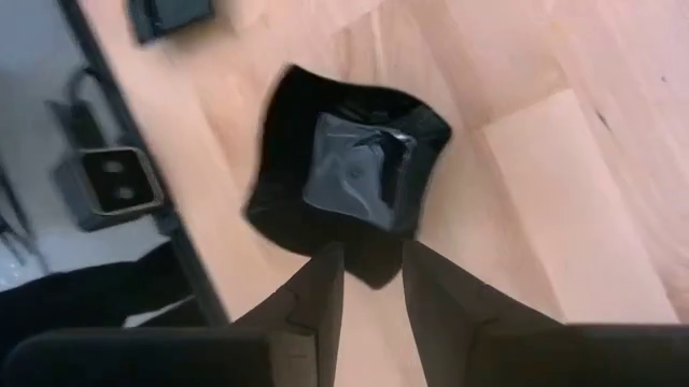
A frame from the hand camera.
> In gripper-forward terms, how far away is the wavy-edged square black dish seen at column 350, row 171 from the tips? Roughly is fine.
around 2 in
